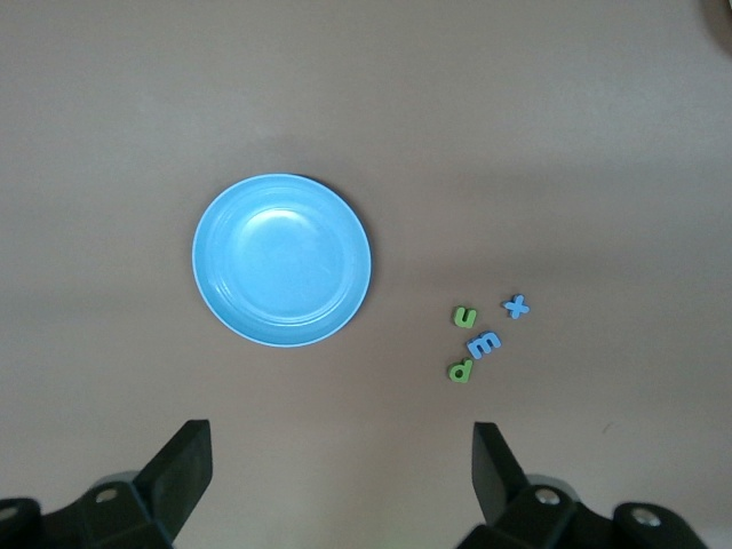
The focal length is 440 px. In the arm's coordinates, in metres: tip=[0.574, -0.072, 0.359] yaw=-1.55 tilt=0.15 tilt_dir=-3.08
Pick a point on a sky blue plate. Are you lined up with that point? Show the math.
Sky blue plate: pixel (283, 254)
Going straight down, the gripper lands at: (357, 262)
Offset right in the picture ≈ -0.087 m
Offset up in the picture ≈ 0.009 m
Picture right, in the arm's axes = (cos(yaw), sin(yaw)) = (cos(-1.55), sin(-1.55)) = (0.021, -1.000)
Picture up, in the arm's axes = (-sin(yaw), cos(yaw)) = (1.000, 0.021)
Move = offset right × picture right + offset up × picture up = -0.087 × (0.021, -1.000) + 0.009 × (1.000, 0.021) = (0.007, 0.087) m
Goal = tip + move = (0.574, -0.072) + (0.007, 0.087) = (0.581, 0.015) m
Distance to move = √(0.007² + 0.087²) = 0.087 m
Lined up (within 0.02 m)? 0.087 ≥ 0.02, so no
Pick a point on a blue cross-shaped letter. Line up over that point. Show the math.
Blue cross-shaped letter: pixel (515, 308)
Going straight down, the gripper lands at: (357, 262)
Offset right in the picture ≈ 0.186 m
Offset up in the picture ≈ -0.063 m
Picture right, in the arm's axes = (cos(yaw), sin(yaw)) = (cos(-1.55), sin(-1.55)) = (0.021, -1.000)
Picture up, in the arm's axes = (-sin(yaw), cos(yaw)) = (1.000, 0.021)
Move = offset right × picture right + offset up × picture up = 0.186 × (0.021, -1.000) + (-0.063) × (1.000, 0.021) = (-0.059, -0.187) m
Goal = tip + move = (0.574, -0.072) + (-0.059, -0.187) = (0.515, -0.259) m
Distance to move = √((-0.059)² + (-0.187)²) = 0.196 m
Lined up before the move (within 0.02 m)? 0.196 ≥ 0.02, so no
